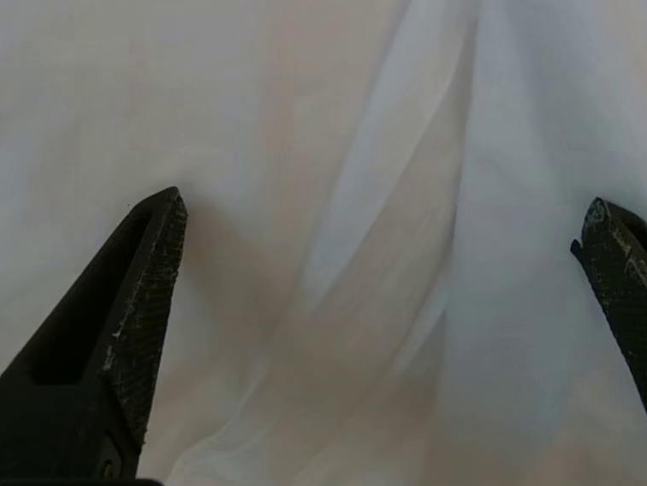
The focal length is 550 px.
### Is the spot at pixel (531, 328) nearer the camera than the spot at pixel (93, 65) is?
No

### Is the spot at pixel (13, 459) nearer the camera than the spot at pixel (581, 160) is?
Yes

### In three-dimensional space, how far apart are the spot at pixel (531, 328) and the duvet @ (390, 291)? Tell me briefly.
The spot at pixel (531, 328) and the duvet @ (390, 291) are 36 millimetres apart.

